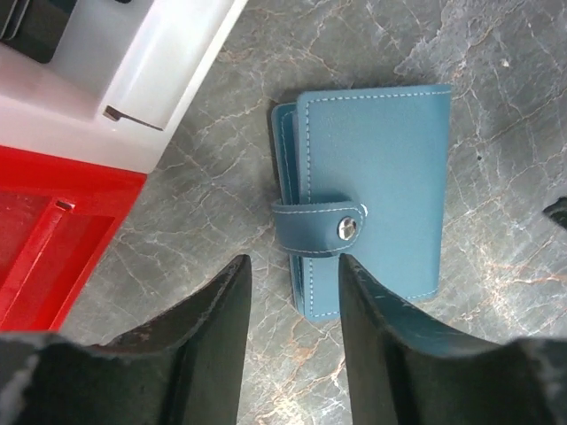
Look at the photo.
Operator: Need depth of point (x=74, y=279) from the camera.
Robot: Approximately 129 millimeters.
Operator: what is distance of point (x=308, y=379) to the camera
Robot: Approximately 215 millimeters.
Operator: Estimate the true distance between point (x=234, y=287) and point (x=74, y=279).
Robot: Approximately 60 millimeters.
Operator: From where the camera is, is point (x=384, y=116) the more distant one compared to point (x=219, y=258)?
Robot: No.
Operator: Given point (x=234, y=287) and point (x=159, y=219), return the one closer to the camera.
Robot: Point (x=234, y=287).
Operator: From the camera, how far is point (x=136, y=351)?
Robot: Approximately 64 millimeters.
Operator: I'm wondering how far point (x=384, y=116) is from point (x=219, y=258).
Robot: Approximately 95 millimeters.
